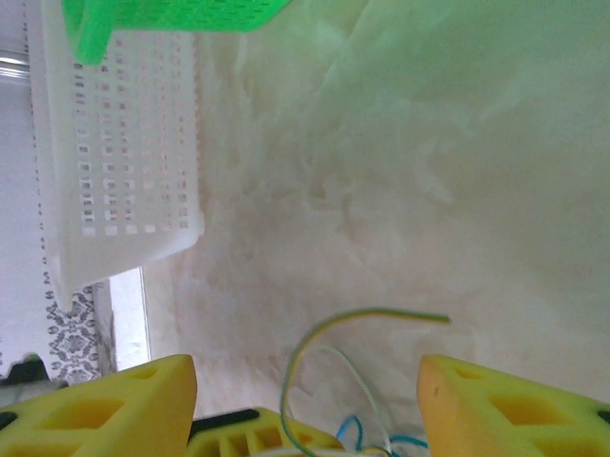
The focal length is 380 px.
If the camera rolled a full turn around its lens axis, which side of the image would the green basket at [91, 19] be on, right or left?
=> Left
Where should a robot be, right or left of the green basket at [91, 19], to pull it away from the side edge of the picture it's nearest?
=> Right
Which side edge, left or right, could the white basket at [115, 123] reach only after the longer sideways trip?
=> Right
